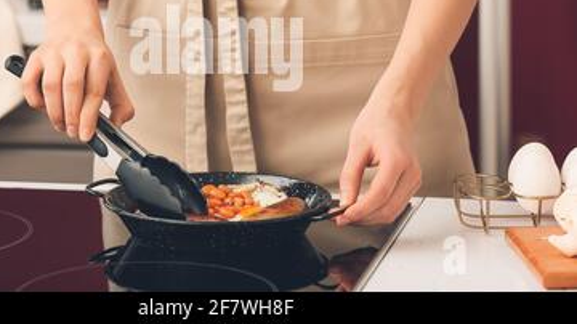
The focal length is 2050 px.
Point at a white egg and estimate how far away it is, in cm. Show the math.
Location: (536, 177)
Opposite edges: (529, 145), (544, 214)
Size in the image = √((544 − 529)² + (214 − 145)²) = 71 px
Physical size ≈ 6.5 cm
Distance = focal length × physical size / size in the image = 2050 × 6.5 / 71 = 187.7 cm
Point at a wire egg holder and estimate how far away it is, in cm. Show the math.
Location: (489, 199)
Opposite edges: (454, 194), (545, 212)
Size in the image = √((545 − 454)² + (212 − 194)²) = 93 px
Physical size ≈ 8.6 cm
Distance = focal length × physical size / size in the image = 2050 × 8.6 / 93 = 189.6 cm
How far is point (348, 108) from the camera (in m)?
2.22
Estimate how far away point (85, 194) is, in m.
2.03
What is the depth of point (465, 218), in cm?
191.2
